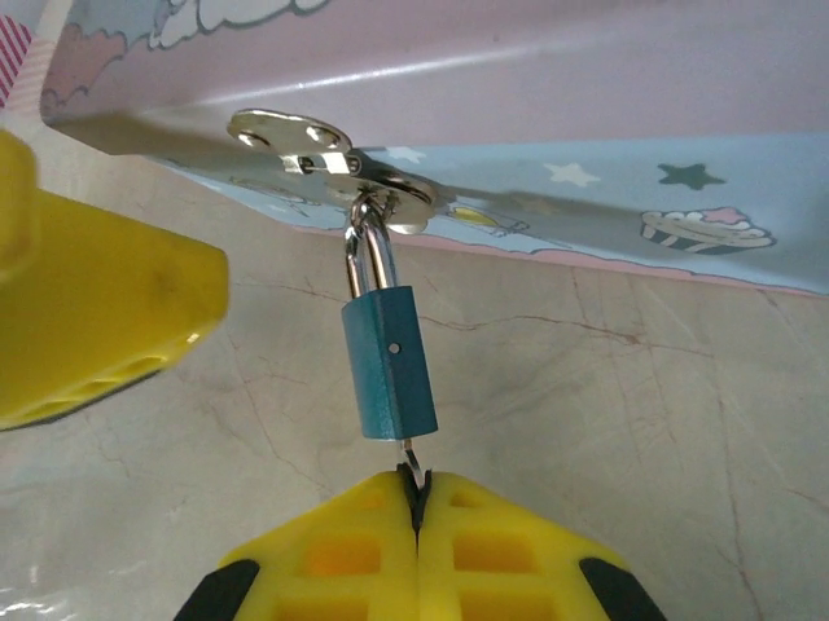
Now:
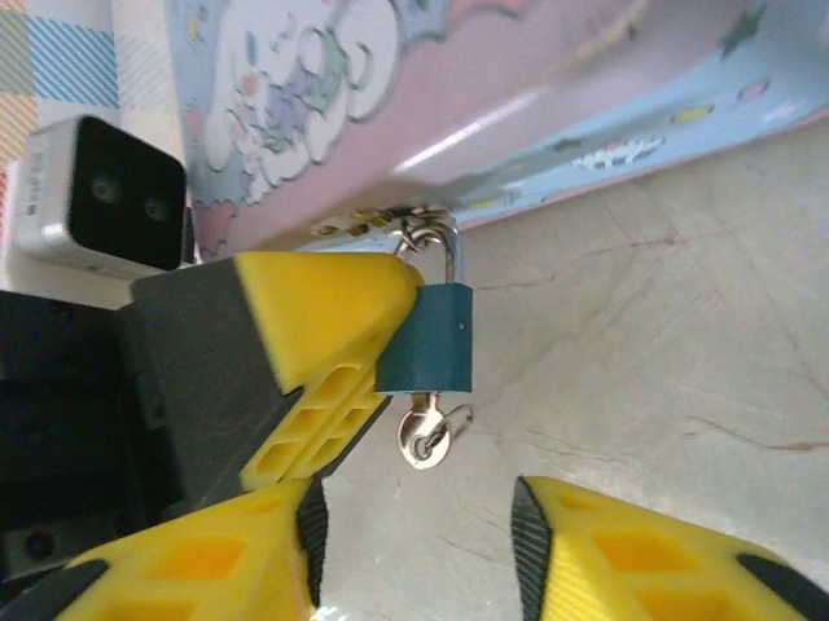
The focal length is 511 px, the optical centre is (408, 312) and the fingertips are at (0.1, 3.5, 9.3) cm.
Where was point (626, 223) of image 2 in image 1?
[588, 298]
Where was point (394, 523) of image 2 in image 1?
[158, 543]
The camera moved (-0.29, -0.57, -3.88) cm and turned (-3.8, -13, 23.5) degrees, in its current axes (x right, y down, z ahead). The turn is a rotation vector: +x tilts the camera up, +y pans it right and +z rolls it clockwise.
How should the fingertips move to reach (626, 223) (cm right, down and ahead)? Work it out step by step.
Same point in image 1: (588, 298)
Lens distortion: small
Without the rotation = (588, 298) rotated by (3.8, 13, -23.5) degrees = (700, 156)
Shift in x = 700 - 626 = 74 px
Pixels from centre = 700 - 408 = 292 px
Depth = (focal length * move right - pixels from centre * move ahead) / shift = (511 * (-0.29) - 292 * (-3.88)) / 74 = (-148.19 - (-1132.96)) / 74 = 984.77 / 74 = 13.3 cm
Right of the camera = (x - centre x) * depth / focal length = (626 - 408) * 13.3 / 511 = 5.7 cm
Down from the camera = (y - centre y) * depth / focal length = (223 - 312) * 13.3 / 511 = -2.3 cm
Offset = (right, down, depth) - fingertips = (5.7, -2.3, 13.3) - (0.1, 3.5, 9.3) = (5.6, -5.8, 4.0) cm
Between the fingers? no
